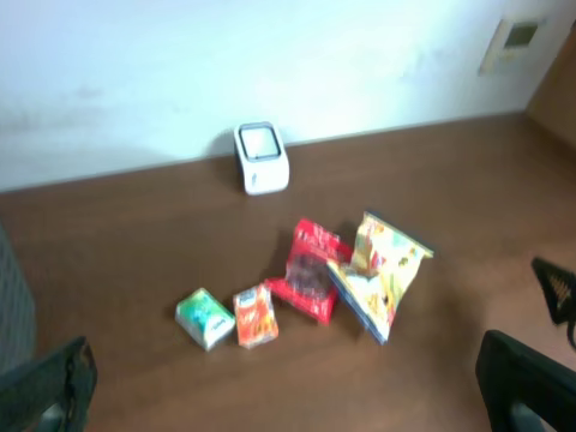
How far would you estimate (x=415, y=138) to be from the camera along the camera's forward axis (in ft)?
3.126

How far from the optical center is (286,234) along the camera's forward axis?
0.702 metres

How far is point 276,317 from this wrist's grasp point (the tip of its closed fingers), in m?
0.504

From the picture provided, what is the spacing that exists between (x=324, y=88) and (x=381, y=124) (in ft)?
0.671

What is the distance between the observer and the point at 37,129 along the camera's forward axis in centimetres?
66.9

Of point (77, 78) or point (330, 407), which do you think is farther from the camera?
point (77, 78)

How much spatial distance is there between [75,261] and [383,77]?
2.314 feet

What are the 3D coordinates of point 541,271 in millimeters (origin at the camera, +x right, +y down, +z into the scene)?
(308, 68, 467)

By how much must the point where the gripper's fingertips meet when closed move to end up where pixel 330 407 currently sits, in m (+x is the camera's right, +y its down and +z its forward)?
(0.056, 0.215, 0.408)

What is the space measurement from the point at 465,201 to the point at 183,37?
2.057ft

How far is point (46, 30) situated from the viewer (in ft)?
1.879

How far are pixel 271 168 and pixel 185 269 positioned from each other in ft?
0.811

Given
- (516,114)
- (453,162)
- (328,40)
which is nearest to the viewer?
(328,40)

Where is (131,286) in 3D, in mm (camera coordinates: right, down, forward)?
(-241, 108, 599)

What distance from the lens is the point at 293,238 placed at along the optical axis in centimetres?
69.5

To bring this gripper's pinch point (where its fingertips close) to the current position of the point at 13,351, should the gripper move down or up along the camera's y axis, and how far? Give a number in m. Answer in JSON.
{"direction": "down", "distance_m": 0.116}

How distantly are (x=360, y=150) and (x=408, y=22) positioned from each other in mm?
278

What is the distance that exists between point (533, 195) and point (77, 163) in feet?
3.097

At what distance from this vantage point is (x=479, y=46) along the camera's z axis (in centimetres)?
88.6

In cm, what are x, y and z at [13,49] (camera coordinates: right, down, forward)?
(-40.8, -24.8, 57.6)

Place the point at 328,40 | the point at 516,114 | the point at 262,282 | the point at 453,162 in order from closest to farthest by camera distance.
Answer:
the point at 262,282 → the point at 328,40 → the point at 453,162 → the point at 516,114

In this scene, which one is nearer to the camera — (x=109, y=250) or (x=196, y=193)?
(x=109, y=250)

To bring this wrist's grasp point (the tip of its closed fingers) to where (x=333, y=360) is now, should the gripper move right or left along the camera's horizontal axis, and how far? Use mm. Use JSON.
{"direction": "right", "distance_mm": 64}

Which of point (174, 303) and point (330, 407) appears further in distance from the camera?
point (174, 303)

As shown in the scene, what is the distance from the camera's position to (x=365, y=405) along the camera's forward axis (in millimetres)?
508

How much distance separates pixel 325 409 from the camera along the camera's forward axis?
500mm

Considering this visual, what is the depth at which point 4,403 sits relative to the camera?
6.6cm
